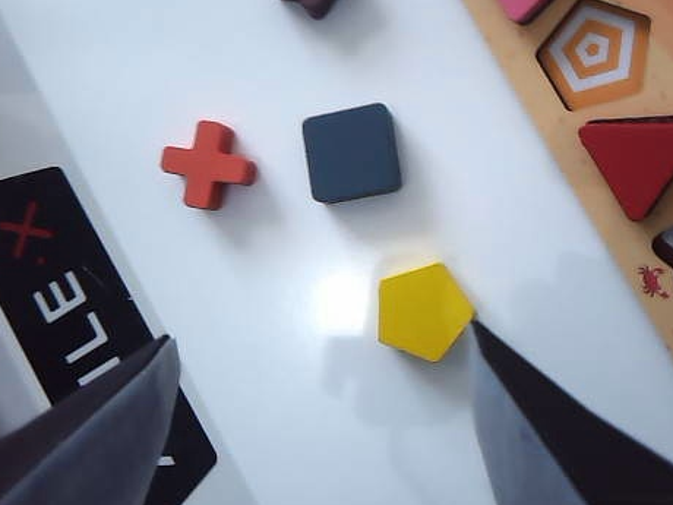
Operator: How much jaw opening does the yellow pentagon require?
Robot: 33 mm
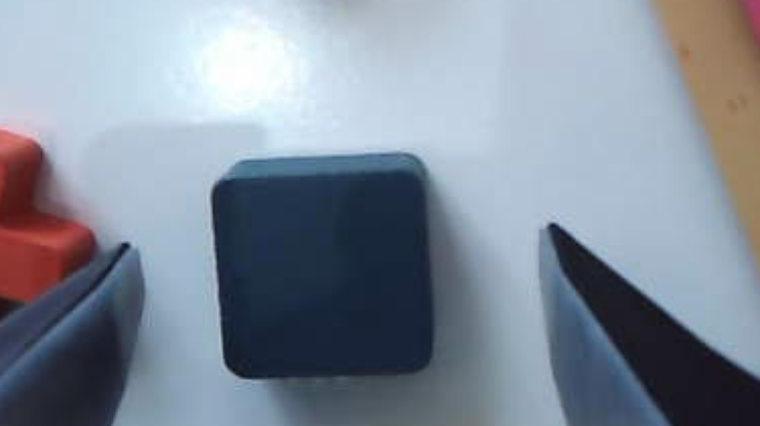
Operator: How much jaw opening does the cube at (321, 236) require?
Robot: 32 mm
